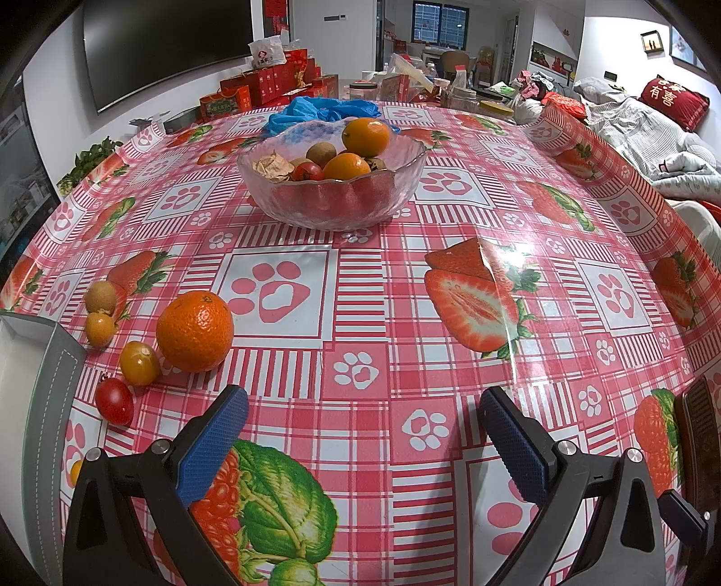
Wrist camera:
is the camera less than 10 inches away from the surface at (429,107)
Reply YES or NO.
NO.
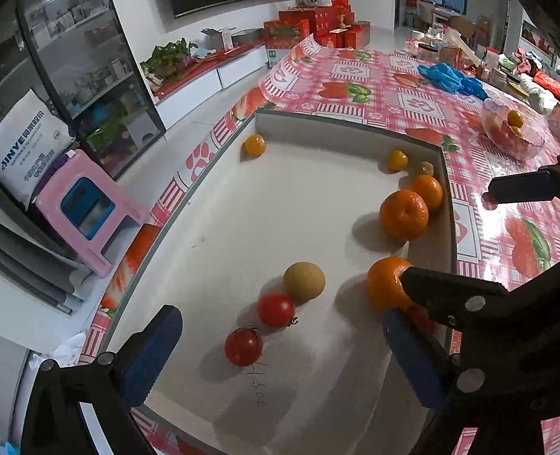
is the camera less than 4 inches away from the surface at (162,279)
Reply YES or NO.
NO.
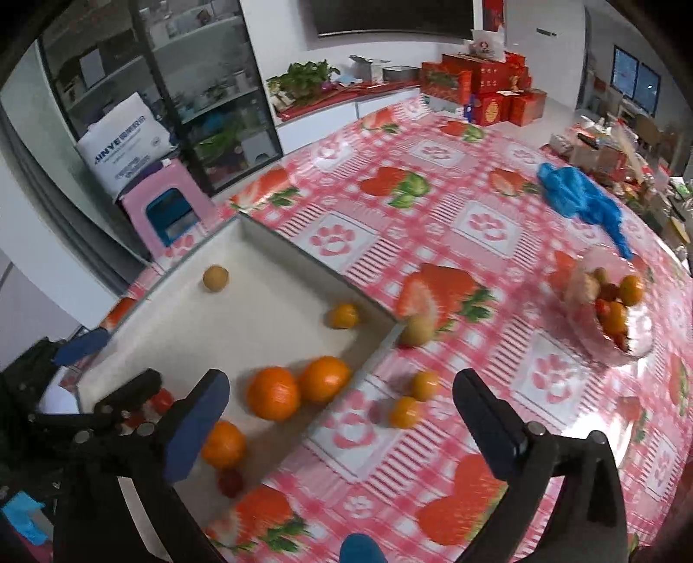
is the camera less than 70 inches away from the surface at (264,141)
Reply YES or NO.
YES.
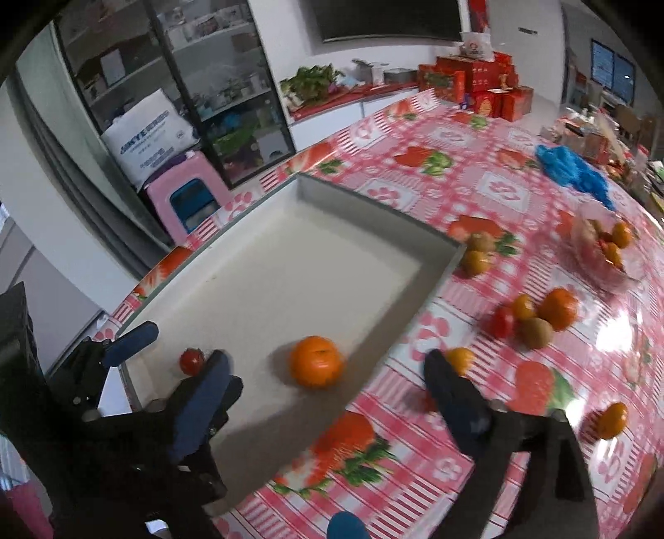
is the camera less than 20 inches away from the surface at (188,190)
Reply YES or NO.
NO.
